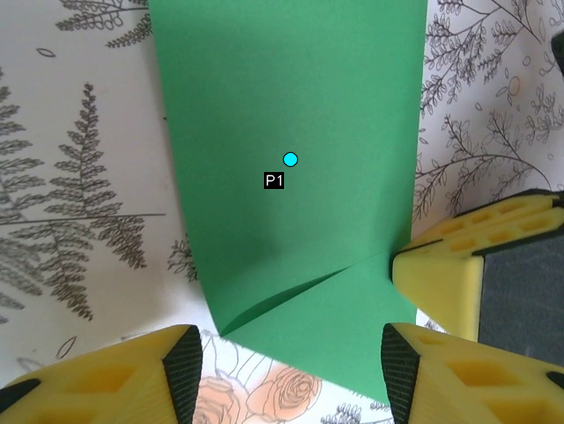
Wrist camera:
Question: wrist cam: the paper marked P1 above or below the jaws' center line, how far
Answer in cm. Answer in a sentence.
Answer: Nudge it 3.8 cm up.

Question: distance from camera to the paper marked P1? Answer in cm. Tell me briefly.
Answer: 11.3 cm, roughly.

